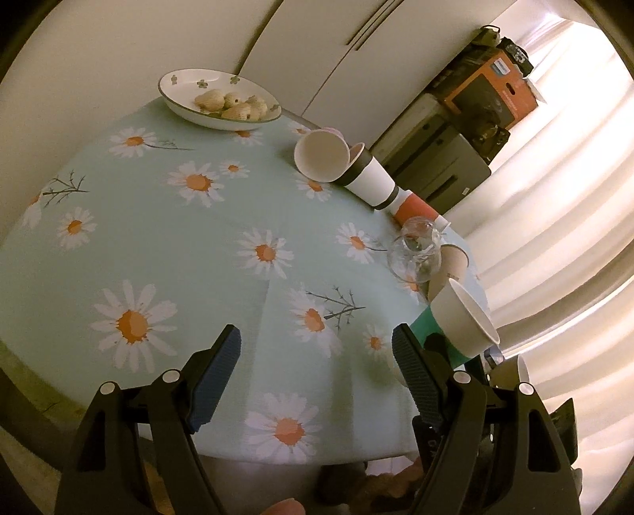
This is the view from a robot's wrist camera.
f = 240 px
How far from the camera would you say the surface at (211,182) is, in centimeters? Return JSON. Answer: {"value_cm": 22.9}
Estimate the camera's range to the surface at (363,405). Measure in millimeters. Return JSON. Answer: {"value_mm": 192}
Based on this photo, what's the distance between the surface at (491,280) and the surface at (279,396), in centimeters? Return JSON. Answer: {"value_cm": 112.4}
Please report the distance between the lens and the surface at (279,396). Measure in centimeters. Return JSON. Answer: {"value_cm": 16.0}
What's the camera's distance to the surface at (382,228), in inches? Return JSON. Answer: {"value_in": 14.3}
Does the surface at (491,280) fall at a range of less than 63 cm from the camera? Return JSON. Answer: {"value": false}
